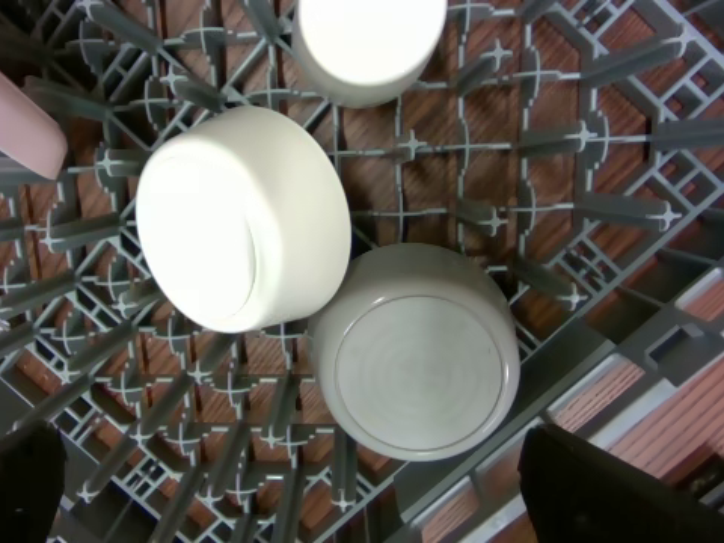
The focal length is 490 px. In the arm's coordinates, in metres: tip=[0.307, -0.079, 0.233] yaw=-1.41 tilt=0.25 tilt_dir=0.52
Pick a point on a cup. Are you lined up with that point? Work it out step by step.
Cup: pixel (414, 356)
Going straight down, the gripper lands at: (319, 282)
Error right in the picture: about 0.047 m
Error up in the picture: about -0.036 m
Picture right, in the arm's axes = (cos(yaw), sin(yaw)) = (cos(-1.41), sin(-1.41)) = (0.160, -0.987)
Picture up, in the arm's axes = (-sin(yaw), cos(yaw)) = (0.987, 0.160)
Move = error right * picture right + error up * picture up = 0.047 * (0.160, -0.987) + (-0.036) * (0.987, 0.160) = (-0.028, -0.052) m
Goal = tip + move = (0.307, -0.079) + (-0.028, -0.052) = (0.279, -0.131) m
Length of the move = sqrt((-0.028)^2 + (-0.052)^2) = 0.059 m
Lined up (within 0.02 m)? 0.059 >= 0.02, so no
